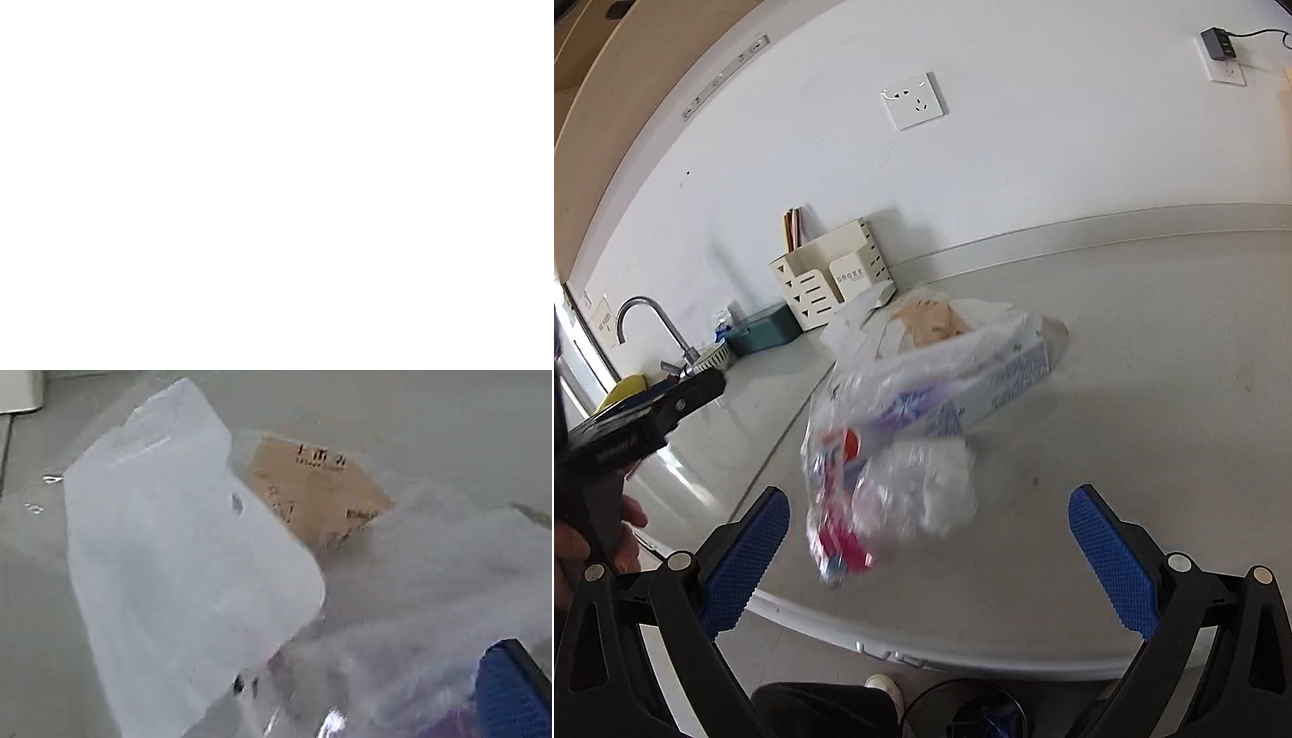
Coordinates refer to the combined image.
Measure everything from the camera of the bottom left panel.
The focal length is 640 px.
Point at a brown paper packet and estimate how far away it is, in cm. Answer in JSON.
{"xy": [320, 491], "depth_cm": 33.1}
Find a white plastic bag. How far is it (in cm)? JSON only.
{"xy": [181, 589], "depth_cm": 26.4}
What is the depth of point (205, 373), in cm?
58.5
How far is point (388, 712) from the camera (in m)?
0.191
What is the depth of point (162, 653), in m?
0.255
